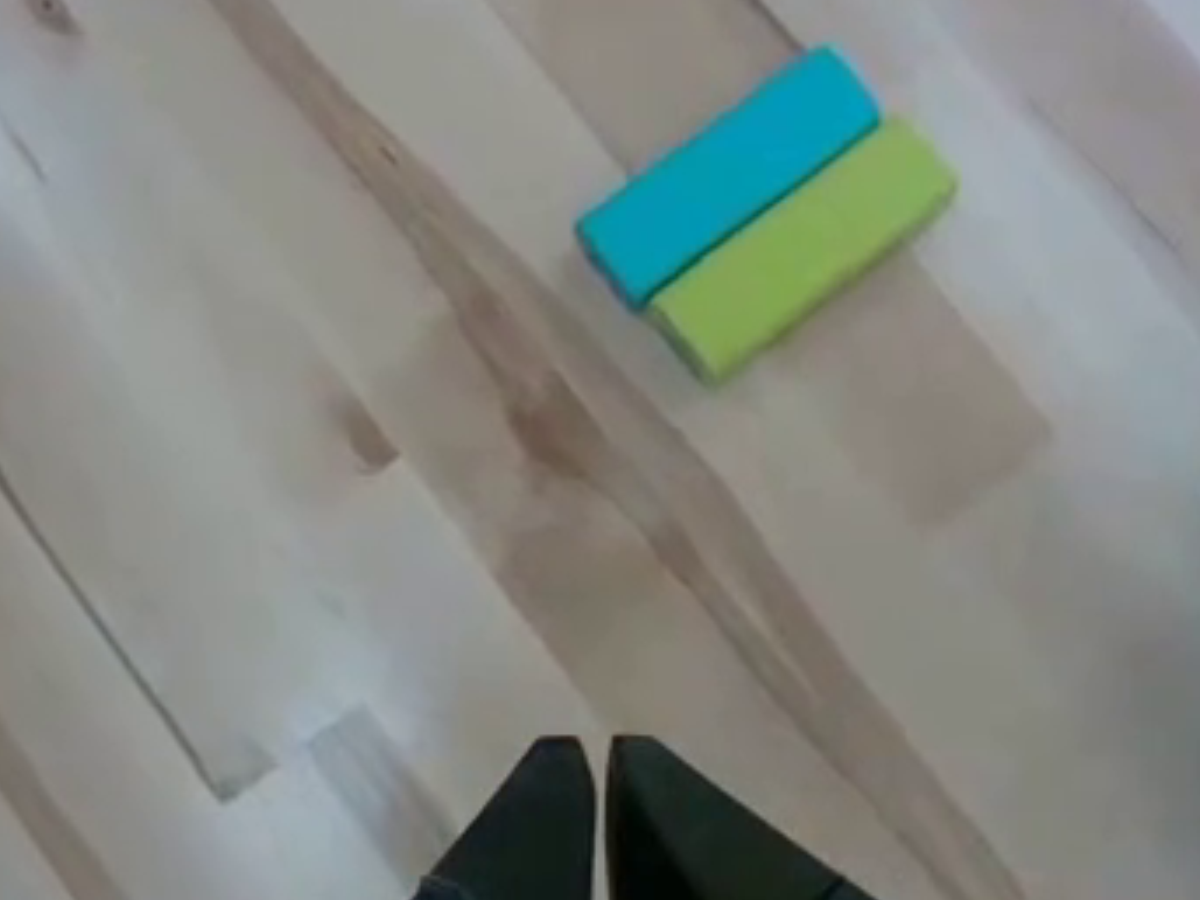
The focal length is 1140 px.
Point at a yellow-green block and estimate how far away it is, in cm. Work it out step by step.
Location: (743, 295)
Endpoints: (679, 345), (930, 149)
Apparent span = sqrt((930 - 679)^2 + (345 - 149)^2) = 318 px
True span ≈ 7.7 cm
Depth = focal length * true span / apparent span = 1140 * 7.7 / 318 = 27.6 cm
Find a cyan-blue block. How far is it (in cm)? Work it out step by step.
Location: (781, 134)
Endpoints: (603, 268), (856, 74)
Apparent span = sqrt((856 - 603)^2 + (268 - 74)^2) = 319 px
True span ≈ 7.8 cm
Depth = focal length * true span / apparent span = 1140 * 7.8 / 319 = 27.9 cm
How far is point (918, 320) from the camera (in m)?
0.283
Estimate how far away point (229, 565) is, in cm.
28.6
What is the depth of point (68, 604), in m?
0.287
